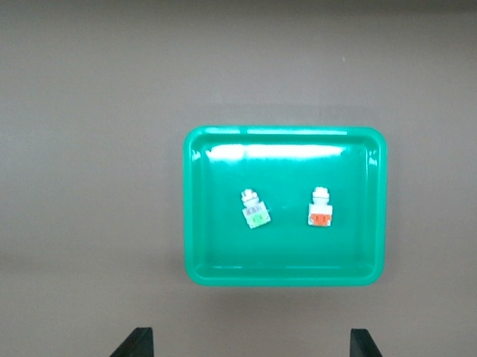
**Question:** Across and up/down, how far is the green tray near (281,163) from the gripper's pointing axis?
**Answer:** right by 2.3 cm / up by 10.7 cm

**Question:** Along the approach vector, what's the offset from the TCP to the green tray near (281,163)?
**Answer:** approximately 41.4 cm

